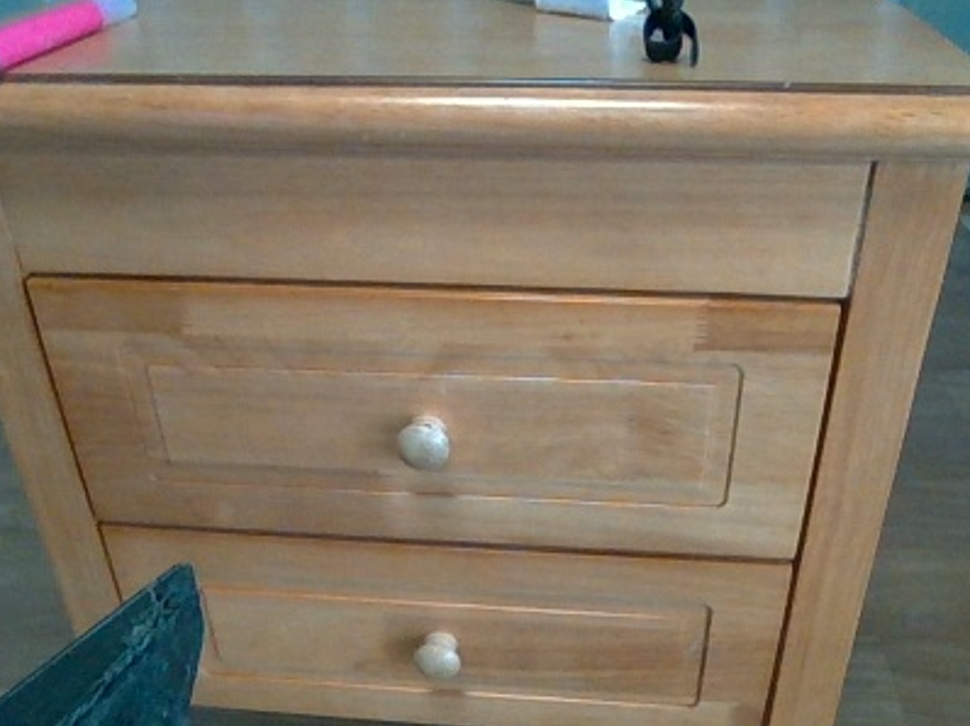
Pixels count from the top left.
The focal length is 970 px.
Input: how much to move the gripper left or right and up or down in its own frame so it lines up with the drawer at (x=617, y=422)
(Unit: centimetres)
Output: right: 4.4 centimetres / down: 17.7 centimetres
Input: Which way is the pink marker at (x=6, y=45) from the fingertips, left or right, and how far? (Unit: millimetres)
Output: left: 220 millimetres
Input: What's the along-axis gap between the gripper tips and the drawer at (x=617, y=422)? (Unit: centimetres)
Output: 30.5 centimetres
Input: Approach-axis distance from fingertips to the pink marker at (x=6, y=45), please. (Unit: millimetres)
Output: 346 millimetres
